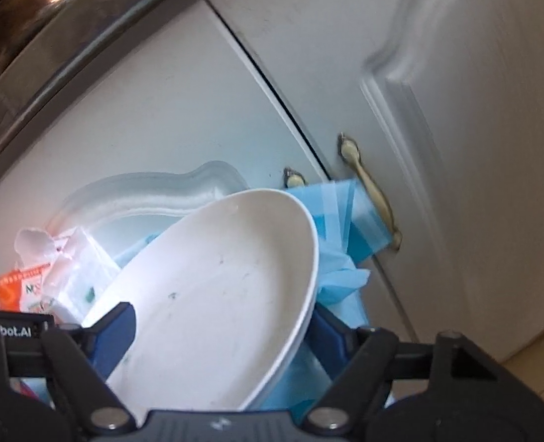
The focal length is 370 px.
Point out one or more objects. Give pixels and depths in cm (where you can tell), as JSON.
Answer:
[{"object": "plate", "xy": [222, 301]}, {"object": "metal tabletop", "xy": [103, 23], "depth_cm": 20.4}]

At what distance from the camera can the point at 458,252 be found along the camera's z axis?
1.201ft

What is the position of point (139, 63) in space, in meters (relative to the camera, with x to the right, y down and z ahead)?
(-0.094, -0.116, 0.242)

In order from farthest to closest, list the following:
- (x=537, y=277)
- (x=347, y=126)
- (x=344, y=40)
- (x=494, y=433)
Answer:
1. (x=537, y=277)
2. (x=347, y=126)
3. (x=344, y=40)
4. (x=494, y=433)

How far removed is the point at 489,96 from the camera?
0.930 ft

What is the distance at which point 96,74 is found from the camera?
23.8cm

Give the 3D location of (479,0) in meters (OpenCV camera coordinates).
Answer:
(0.185, -0.185, 0.239)

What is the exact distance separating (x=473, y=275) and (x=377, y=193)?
0.640 ft

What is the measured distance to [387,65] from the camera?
264 mm

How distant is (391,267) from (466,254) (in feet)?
0.309

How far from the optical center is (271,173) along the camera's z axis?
0.979 feet

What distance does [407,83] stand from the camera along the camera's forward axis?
0.273 m

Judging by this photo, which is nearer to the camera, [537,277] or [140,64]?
[140,64]

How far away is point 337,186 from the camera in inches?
11.13

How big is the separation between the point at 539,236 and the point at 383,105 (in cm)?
28.6

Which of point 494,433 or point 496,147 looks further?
point 496,147

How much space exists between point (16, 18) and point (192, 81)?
0.295 metres

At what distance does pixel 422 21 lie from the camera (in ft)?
0.812
